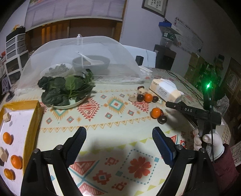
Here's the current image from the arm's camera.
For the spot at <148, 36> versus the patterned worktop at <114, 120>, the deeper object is the spot at <148, 36>.
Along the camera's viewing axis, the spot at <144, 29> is 111.0 centimetres out.
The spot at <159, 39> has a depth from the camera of 129.2 centimetres.
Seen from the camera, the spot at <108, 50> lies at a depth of 40.1 centimetres.
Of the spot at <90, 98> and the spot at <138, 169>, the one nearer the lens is the spot at <138, 169>.
